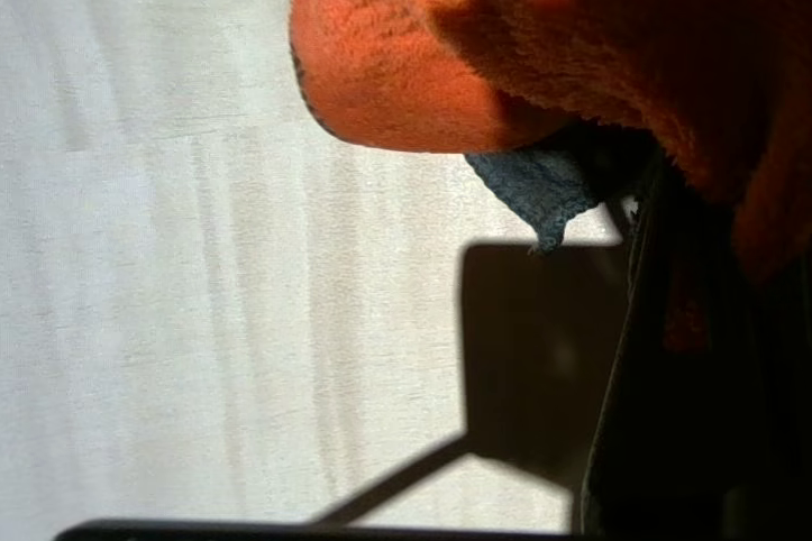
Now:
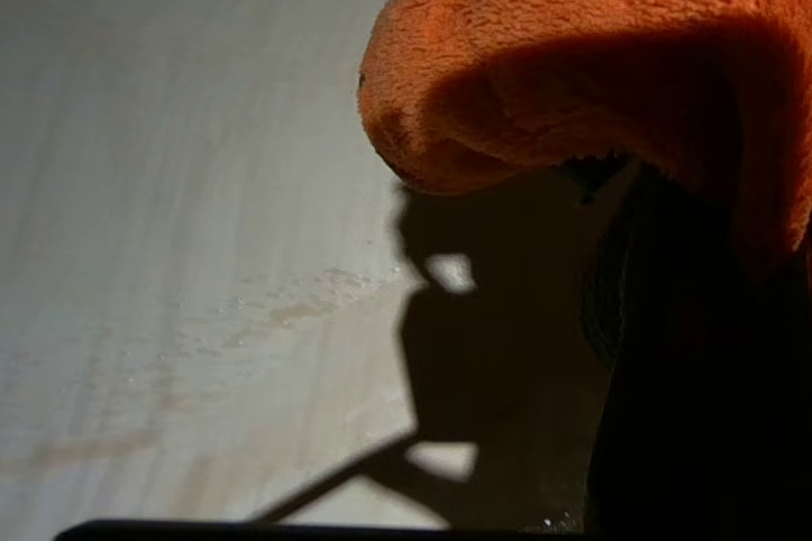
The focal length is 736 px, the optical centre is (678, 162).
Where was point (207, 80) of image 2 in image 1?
out of view
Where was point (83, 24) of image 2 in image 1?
out of view
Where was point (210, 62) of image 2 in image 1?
out of view
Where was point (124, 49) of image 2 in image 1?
out of view
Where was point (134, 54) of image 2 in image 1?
out of view
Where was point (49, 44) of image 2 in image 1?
out of view
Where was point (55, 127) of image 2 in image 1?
out of view
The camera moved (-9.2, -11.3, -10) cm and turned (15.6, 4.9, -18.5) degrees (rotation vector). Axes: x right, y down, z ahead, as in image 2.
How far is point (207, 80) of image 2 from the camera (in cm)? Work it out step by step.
Match in image 1: out of view, so can't triangulate
Depth: about 24.5 cm
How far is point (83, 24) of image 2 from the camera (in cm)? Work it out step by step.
Match in image 1: out of view, so can't triangulate
Depth: about 24.1 cm
